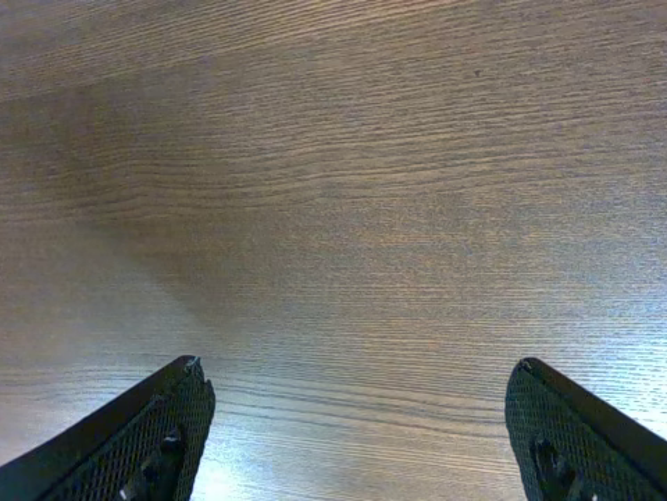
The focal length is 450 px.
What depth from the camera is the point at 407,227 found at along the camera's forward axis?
0.945ft

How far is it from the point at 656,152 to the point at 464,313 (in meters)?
0.141

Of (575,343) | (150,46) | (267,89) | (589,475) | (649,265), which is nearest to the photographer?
(589,475)

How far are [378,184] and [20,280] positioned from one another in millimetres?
352

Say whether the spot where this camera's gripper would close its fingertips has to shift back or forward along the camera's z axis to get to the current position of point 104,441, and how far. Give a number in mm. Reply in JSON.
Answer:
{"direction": "back", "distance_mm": 32}

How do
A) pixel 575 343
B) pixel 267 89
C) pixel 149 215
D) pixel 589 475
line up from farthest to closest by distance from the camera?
1. pixel 149 215
2. pixel 267 89
3. pixel 575 343
4. pixel 589 475

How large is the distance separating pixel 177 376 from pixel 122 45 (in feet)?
1.077

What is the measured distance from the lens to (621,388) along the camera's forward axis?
0.862ft

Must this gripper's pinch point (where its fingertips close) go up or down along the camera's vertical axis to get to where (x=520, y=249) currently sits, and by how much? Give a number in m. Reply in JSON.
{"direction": "up", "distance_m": 0.035}

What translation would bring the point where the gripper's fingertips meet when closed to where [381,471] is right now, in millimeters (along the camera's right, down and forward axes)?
(31, 130, 239)

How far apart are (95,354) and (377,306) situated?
0.269 m

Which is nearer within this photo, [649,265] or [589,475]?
[589,475]

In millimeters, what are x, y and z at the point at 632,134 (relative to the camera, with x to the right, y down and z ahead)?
(162, -63, 234)

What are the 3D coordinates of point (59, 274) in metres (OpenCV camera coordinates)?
(-0.240, 0.021, 0.407)

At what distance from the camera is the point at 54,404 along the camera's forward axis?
1.466 ft

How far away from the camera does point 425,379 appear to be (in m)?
0.306

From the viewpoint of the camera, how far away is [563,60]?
9.38 inches

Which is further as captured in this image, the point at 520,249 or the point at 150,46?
the point at 150,46

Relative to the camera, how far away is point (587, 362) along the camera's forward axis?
267 mm

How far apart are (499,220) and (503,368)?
9.6 cm

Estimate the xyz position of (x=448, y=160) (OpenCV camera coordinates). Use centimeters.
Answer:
(7.0, -5.5, 27.1)

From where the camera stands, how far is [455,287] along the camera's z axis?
286 millimetres

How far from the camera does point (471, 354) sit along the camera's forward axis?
291mm

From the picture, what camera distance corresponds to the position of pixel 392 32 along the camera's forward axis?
0.875 ft

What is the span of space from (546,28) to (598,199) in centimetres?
9.9

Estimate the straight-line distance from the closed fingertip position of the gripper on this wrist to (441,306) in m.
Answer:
0.208

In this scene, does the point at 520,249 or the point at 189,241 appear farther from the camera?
the point at 189,241
